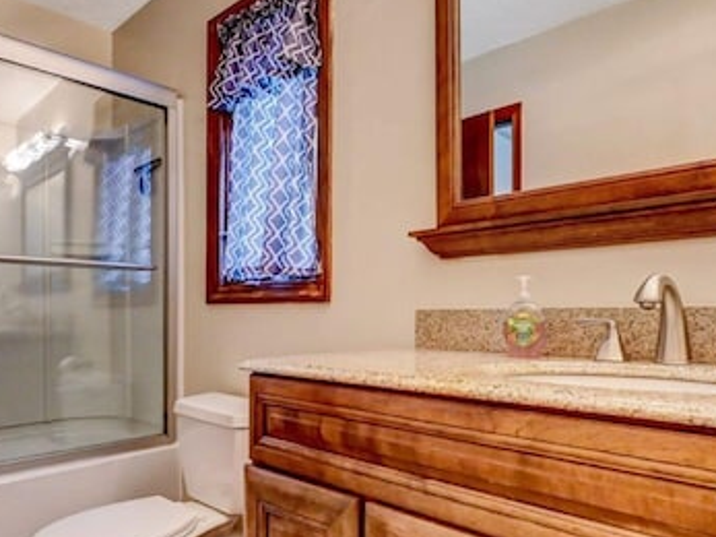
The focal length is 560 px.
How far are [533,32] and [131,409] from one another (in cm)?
221

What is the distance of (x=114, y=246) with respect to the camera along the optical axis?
8.41 ft

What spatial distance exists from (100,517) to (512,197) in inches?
57.2

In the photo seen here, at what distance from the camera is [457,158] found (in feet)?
4.50

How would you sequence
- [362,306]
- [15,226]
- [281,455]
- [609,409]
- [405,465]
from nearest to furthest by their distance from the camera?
[609,409] < [405,465] < [281,455] < [362,306] < [15,226]

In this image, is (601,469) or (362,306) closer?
(601,469)

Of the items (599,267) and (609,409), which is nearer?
(609,409)

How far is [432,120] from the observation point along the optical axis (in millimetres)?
1454

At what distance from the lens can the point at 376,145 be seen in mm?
1612

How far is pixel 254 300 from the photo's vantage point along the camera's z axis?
6.65ft

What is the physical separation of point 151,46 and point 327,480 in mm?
2396

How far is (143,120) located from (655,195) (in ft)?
6.99

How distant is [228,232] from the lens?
7.14 feet

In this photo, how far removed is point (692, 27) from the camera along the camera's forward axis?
41.2 inches

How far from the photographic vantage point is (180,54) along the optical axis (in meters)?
2.49

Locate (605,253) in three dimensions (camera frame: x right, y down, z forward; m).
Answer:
(0.51, -0.03, 1.14)

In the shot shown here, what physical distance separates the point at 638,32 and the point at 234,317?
1.60 m

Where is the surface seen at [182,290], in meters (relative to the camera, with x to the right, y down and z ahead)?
(-0.75, 0.10, 2.43)

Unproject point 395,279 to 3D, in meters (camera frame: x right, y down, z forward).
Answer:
(0.10, 0.04, 1.55)

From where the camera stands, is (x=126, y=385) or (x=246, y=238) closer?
(x=246, y=238)

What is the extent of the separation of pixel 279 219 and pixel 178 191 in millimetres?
746

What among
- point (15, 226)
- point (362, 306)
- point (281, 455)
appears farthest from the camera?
point (15, 226)

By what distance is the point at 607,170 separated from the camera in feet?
3.70
